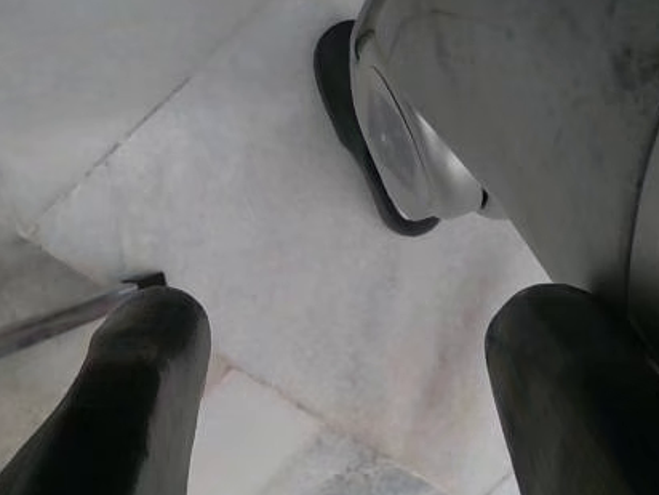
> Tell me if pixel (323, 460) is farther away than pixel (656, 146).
Yep
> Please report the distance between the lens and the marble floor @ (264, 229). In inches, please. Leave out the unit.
22.3
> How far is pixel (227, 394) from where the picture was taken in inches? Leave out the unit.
23.3
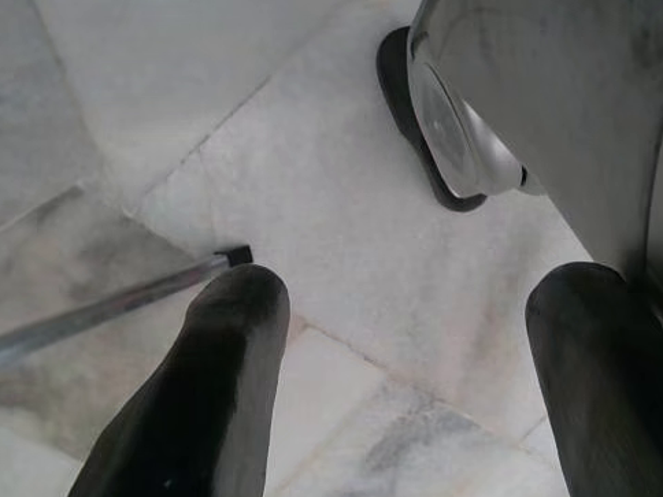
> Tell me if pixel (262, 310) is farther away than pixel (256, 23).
Nope
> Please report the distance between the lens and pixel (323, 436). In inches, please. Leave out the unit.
24.6
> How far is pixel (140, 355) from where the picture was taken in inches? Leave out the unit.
23.8
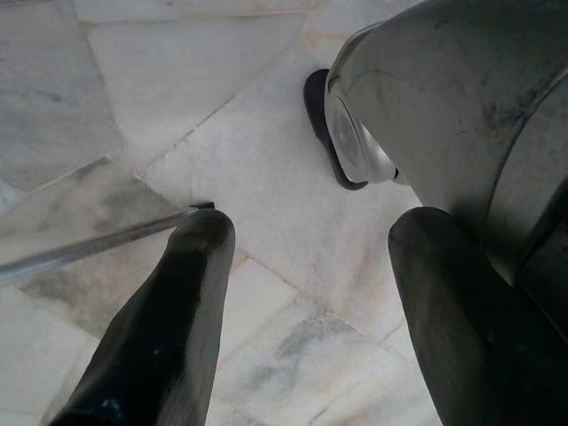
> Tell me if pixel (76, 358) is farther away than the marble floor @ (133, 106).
Yep
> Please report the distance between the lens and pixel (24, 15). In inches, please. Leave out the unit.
19.3
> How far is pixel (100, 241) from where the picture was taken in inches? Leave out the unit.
16.8
